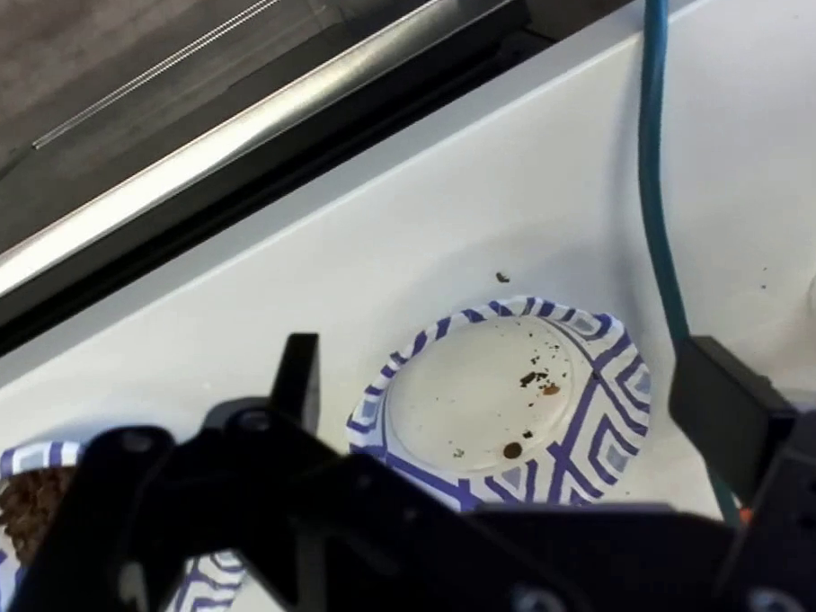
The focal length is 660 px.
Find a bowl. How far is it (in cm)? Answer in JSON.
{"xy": [503, 408], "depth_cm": 34.7}
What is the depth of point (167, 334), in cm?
30.5
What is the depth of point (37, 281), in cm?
34.1
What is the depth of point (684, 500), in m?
0.401
